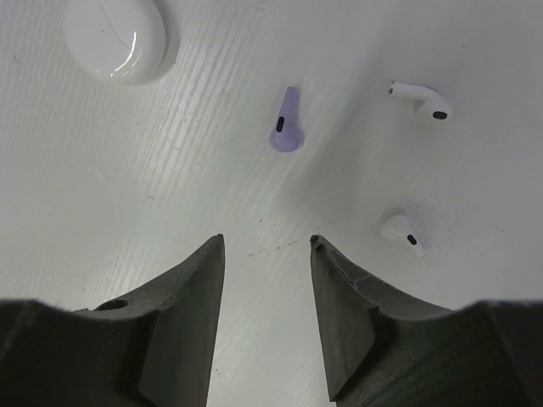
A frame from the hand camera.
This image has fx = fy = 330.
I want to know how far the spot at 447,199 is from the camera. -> Around 18.4 cm.
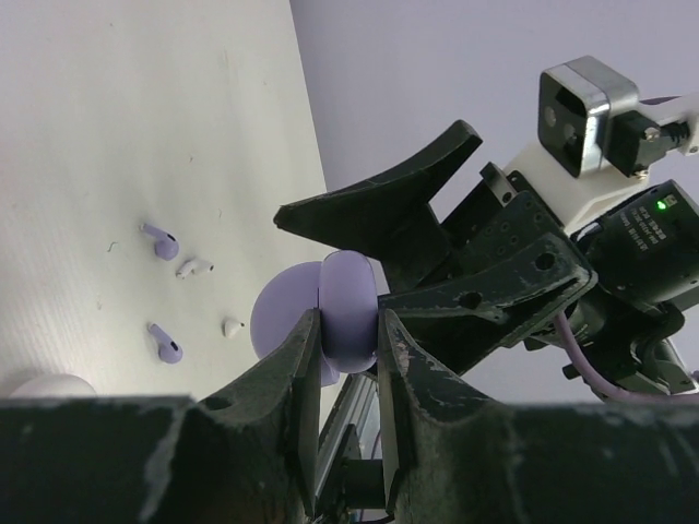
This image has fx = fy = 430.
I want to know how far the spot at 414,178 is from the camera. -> Around 23.9 cm.
